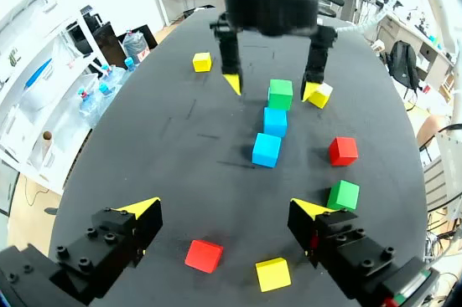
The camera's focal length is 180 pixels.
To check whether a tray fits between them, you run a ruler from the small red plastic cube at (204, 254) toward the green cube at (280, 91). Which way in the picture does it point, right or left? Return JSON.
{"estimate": "right"}
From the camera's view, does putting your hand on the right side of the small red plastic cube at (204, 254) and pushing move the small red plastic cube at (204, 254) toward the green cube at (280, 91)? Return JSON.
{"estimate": "no"}
